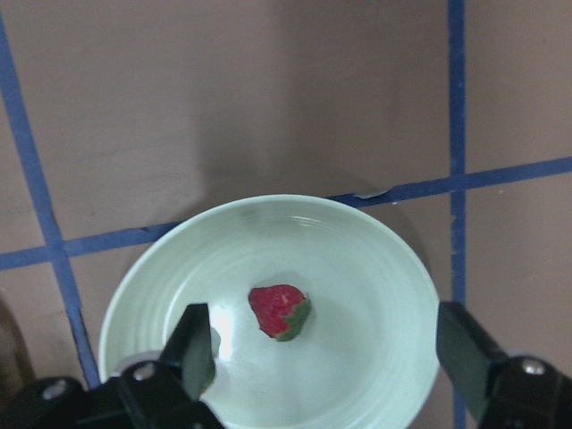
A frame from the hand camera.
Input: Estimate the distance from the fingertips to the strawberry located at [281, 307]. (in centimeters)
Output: 7.3 centimeters
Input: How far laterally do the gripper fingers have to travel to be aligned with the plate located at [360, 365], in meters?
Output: right by 0.031 meters
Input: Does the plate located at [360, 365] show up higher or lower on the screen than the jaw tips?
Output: lower
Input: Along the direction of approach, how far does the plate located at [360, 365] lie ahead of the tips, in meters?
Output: 0.101 meters
